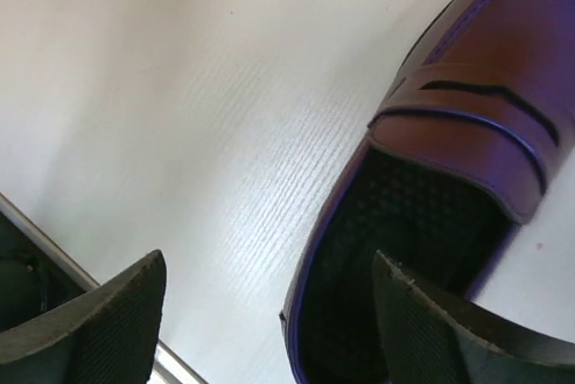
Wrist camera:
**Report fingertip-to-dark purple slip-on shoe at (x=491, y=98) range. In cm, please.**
11.7 cm.

